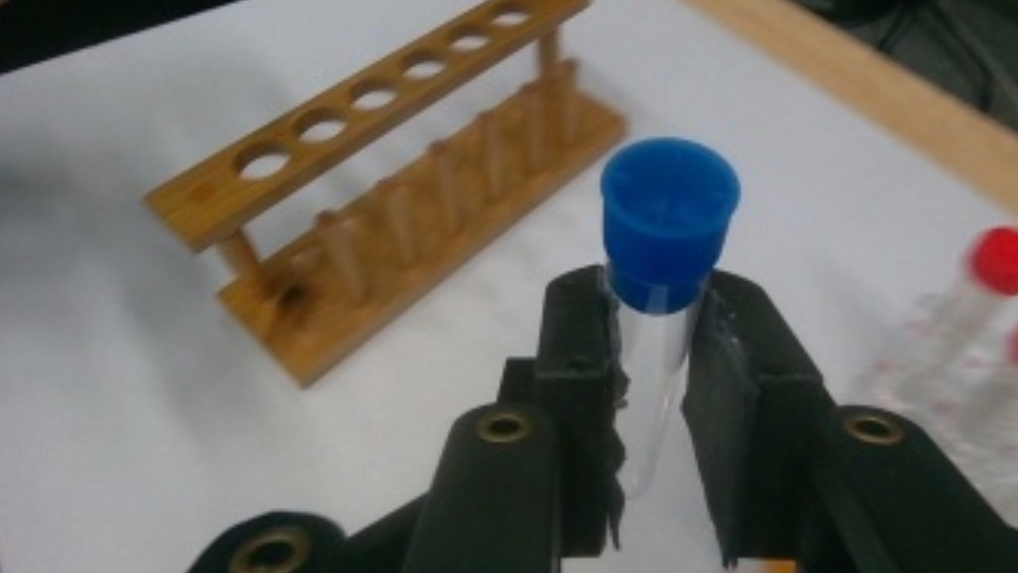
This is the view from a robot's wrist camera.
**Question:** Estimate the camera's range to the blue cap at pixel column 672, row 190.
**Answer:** 70 mm

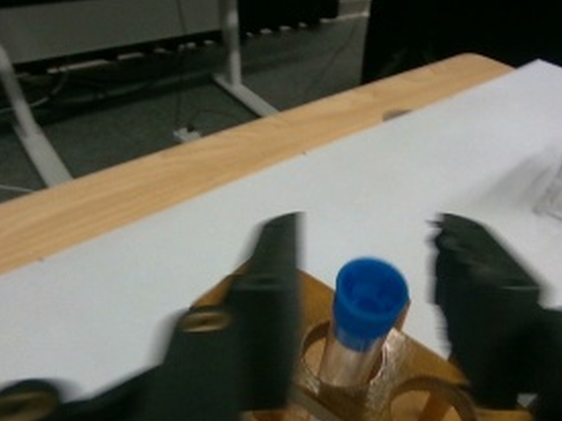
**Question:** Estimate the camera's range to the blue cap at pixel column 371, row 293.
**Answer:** 100 mm

